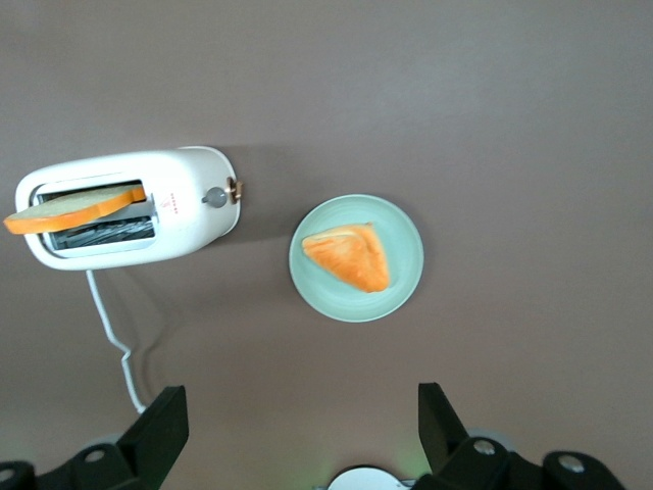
> Is the gripper to the left of the toaster at (189, 208) in the image? Format: JSON
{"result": false}
> Going 50 centimetres along the direction the fingers point: short of the toaster at (189, 208) still? Format: JSON
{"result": false}
> What is the up/down distance the TCP must travel in the tool frame to align with the toaster at (189, 208)? [centimeters] Roughly is fine. Format: JSON Use signs: + is down.
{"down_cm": -6}
